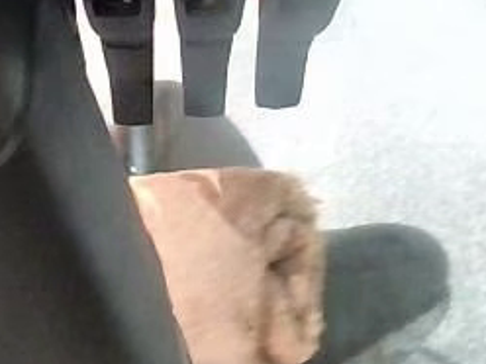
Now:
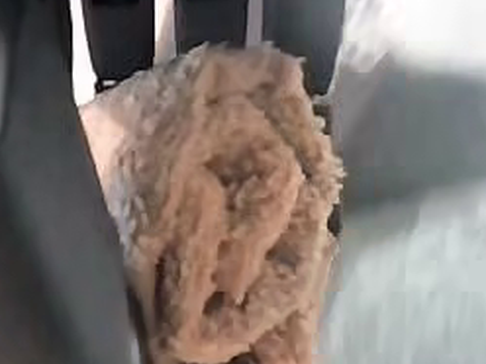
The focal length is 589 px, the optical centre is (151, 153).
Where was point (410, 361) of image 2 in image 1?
out of view
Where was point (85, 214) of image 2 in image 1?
on the gripper
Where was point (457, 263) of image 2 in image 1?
out of view
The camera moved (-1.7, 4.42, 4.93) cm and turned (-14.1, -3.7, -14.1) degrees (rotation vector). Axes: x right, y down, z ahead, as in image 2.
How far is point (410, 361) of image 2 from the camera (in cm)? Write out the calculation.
In image 1: out of view, so can't triangulate
Estimated depth ~ 45.3 cm
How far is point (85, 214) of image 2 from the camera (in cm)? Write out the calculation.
In image 1: it moves with the camera, so can't triangulate
Estimated depth ~ 7.9 cm
